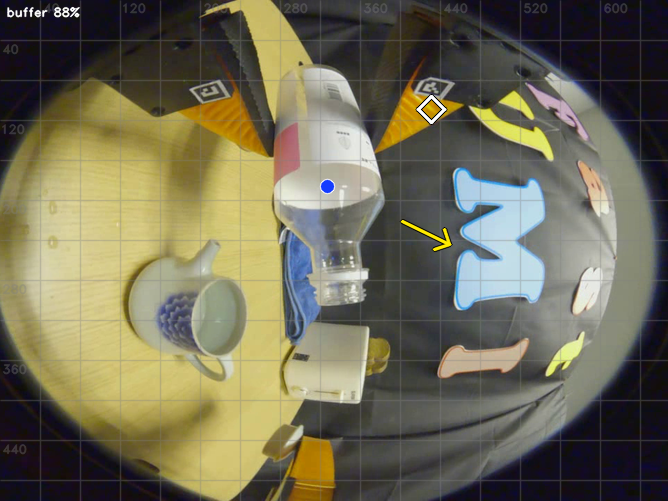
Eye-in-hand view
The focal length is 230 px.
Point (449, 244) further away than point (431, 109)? yes
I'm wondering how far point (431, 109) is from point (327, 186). 66 millimetres
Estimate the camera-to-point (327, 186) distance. 90 millimetres
